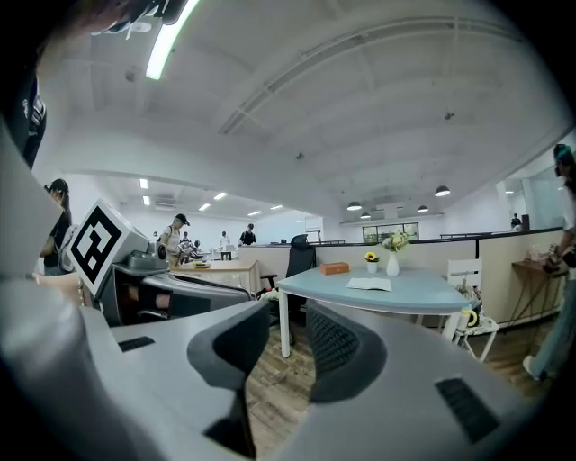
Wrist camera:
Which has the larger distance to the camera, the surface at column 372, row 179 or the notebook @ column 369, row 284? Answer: the surface at column 372, row 179
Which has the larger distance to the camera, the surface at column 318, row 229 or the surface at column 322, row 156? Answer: the surface at column 318, row 229
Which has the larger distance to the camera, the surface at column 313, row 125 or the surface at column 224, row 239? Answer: the surface at column 224, row 239
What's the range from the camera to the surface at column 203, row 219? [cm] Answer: approximately 535 cm
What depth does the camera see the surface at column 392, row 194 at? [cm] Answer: approximately 521 cm
